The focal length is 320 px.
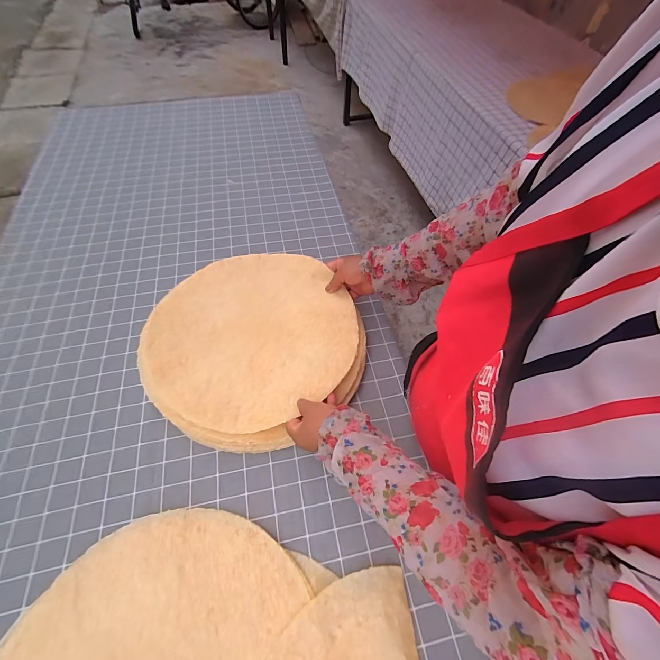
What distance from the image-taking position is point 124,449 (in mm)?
504

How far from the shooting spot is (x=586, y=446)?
0.17 metres

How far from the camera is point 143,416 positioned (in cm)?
53.0

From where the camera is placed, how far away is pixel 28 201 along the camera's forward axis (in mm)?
815

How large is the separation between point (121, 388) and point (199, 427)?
184 millimetres

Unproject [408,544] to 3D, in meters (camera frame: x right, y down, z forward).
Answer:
(0.070, 0.193, 0.290)

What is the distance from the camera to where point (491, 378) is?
213 mm

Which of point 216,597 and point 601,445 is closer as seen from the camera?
point 601,445

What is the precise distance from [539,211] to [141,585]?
59.0cm

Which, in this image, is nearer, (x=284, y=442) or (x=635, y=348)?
(x=635, y=348)

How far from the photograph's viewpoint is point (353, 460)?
36.4cm

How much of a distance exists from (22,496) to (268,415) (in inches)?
14.63

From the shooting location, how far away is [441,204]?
4.596ft

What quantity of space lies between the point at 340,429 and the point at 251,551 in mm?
210

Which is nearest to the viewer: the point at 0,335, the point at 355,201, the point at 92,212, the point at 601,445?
the point at 601,445

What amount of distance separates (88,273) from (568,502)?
85.6 centimetres

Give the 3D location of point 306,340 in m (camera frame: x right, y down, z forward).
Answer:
(-0.041, 0.018, 0.574)

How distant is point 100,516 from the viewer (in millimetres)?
456

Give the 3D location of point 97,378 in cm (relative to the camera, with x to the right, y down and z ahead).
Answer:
(-40.8, 8.5, 56.5)

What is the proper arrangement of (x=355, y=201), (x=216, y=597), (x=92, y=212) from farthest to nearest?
1. (x=355, y=201)
2. (x=92, y=212)
3. (x=216, y=597)

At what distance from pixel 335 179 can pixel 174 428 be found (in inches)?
74.65

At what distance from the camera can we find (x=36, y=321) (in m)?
0.62

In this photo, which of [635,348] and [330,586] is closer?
[635,348]
